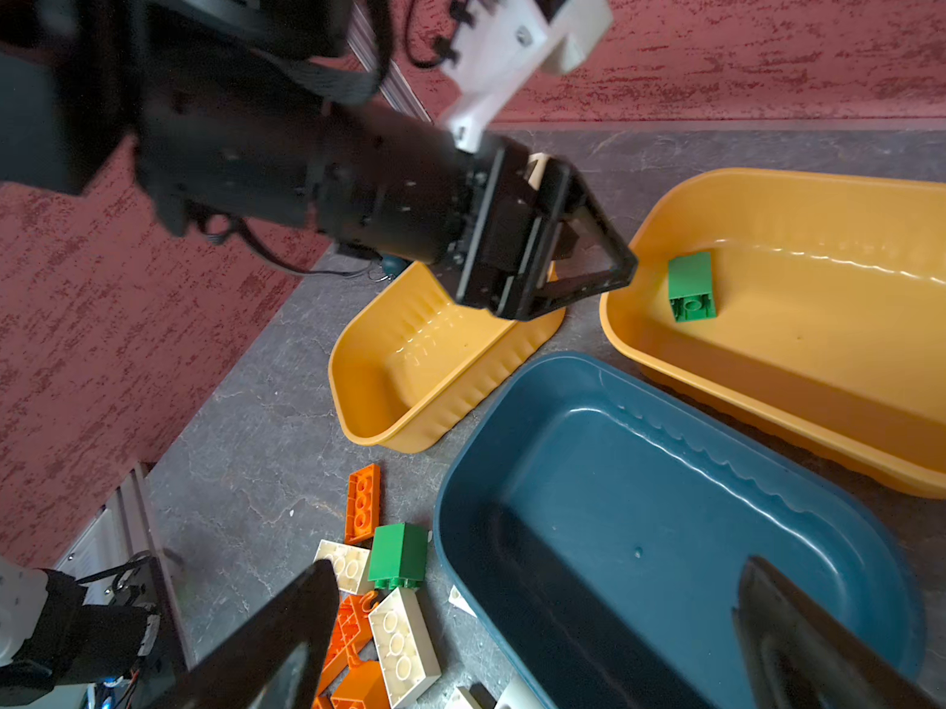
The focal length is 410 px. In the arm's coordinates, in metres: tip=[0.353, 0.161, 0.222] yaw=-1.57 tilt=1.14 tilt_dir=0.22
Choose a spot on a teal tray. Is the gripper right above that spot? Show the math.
Teal tray: at (648, 471)
Where the gripper would land: (674, 640)
Gap right in the picture: about 0.001 m
Gap up in the picture: about 0.095 m
Picture right, in the arm's axes = (cos(yaw), sin(yaw)) = (cos(-1.57), sin(-1.57)) = (0.001, -1.000)
Picture up, in the arm's axes = (-sin(yaw), cos(yaw)) = (1.000, 0.001)
Move = gap right * picture right + gap up * picture up = 0.001 * (0.001, -1.000) + 0.095 * (1.000, 0.001) = (0.095, -0.001) m
New position = tip + move = (0.353, 0.161) + (0.095, -0.001) = (0.448, 0.160) m
Length of the move = sqrt(0.095^2 + (-0.001)^2) = 0.095 m
Lined up (within 0.02 m)? 0.095 >= 0.02, so no
